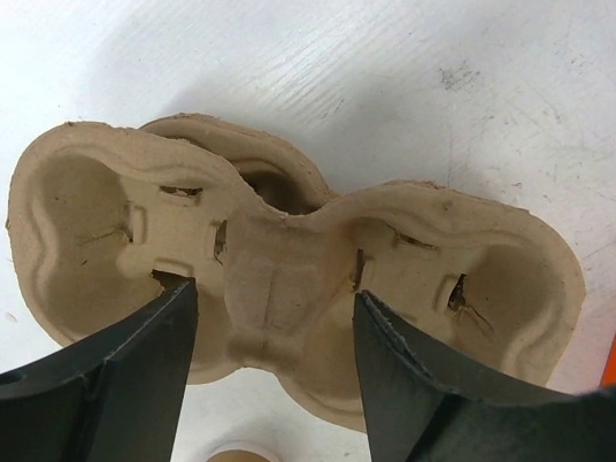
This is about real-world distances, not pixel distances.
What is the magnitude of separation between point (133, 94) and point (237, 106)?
2.41 inches

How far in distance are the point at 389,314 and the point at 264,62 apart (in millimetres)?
176

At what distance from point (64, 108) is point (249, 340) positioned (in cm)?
19.0

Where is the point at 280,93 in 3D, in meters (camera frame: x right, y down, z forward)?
(-0.015, -0.075, 0.249)

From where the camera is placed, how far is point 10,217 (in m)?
0.171

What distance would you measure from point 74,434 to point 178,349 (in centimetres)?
6.0

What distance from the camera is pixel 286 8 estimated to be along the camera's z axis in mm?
237

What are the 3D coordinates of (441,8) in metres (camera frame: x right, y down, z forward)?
(0.066, -0.111, 0.230)

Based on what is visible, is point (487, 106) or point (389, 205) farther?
point (487, 106)

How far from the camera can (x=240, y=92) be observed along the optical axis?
25.1 cm

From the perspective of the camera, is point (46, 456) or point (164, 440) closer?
point (46, 456)

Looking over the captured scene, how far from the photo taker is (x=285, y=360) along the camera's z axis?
177 mm

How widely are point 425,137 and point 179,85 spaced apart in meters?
0.139

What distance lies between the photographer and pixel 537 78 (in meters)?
0.235

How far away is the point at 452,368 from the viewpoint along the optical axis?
0.083m

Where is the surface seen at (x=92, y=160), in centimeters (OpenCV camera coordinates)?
(-8.4, -2.8, 17.3)

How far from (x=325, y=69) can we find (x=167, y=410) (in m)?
0.190

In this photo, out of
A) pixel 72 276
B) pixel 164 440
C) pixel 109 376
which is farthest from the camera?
pixel 72 276

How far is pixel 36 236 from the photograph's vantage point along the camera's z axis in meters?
0.174

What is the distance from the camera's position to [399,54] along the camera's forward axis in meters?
0.238

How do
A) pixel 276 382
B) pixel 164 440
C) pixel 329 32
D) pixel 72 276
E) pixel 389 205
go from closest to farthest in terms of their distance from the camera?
pixel 164 440 < pixel 389 205 < pixel 72 276 < pixel 329 32 < pixel 276 382

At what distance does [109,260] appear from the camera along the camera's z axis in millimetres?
208

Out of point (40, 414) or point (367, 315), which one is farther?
point (367, 315)
